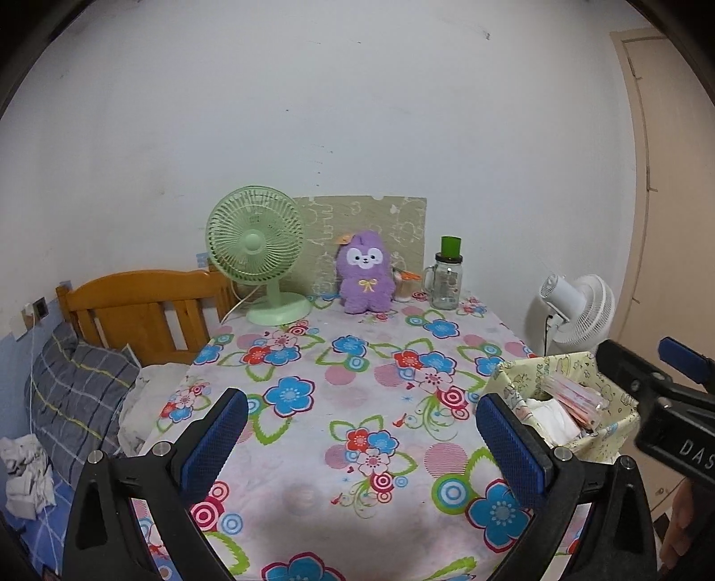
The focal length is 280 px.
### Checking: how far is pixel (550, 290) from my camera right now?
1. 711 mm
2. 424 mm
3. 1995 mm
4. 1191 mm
1.

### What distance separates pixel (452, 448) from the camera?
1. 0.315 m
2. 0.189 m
1.

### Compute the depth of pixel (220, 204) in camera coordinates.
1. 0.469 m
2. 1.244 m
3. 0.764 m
1.

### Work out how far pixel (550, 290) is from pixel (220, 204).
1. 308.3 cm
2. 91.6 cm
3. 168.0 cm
2.

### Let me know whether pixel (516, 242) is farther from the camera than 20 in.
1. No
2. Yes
2.

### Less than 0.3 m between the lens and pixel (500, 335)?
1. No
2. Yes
1.

